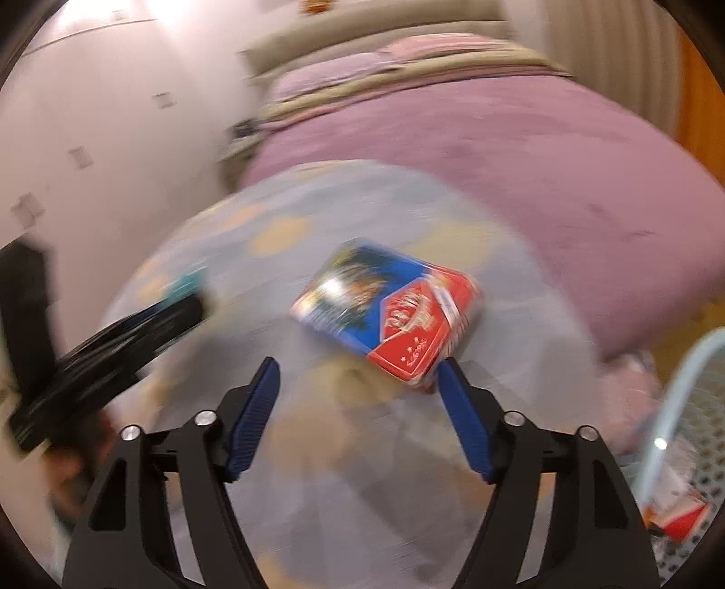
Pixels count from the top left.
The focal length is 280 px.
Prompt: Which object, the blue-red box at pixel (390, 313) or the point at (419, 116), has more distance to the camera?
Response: point at (419, 116)

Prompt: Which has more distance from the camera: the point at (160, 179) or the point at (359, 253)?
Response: point at (160, 179)

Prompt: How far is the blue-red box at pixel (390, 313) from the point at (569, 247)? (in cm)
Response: 38.5

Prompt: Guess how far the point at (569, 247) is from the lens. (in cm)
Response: 34.6

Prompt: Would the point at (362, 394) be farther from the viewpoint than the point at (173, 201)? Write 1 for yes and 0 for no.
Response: 0

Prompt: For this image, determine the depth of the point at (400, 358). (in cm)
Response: 12.2

